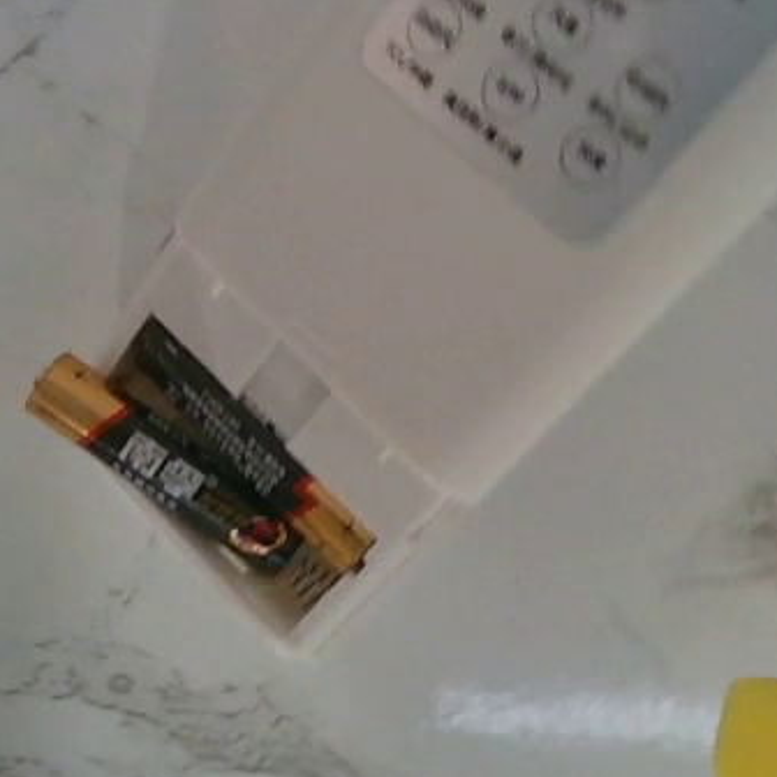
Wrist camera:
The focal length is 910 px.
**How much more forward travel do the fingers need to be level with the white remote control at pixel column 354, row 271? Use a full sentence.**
Along the gripper's pointing direction, the white remote control at pixel column 354, row 271 lies ahead of the fingertips by 3.4 centimeters.

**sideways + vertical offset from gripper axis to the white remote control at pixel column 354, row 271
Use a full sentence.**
To point right at the white remote control at pixel column 354, row 271, I need to shift 0.2 centimeters to the right and 3.7 centimeters up.

